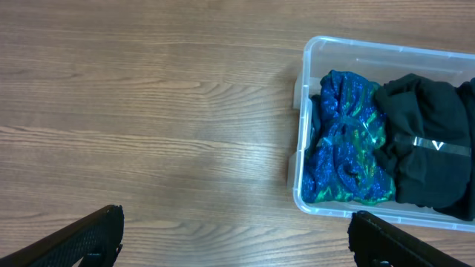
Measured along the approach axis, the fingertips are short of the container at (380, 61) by 36.5 centimeters.
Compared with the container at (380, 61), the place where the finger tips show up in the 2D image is lower.
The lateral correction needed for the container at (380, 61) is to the right.
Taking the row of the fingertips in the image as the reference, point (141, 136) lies above it.
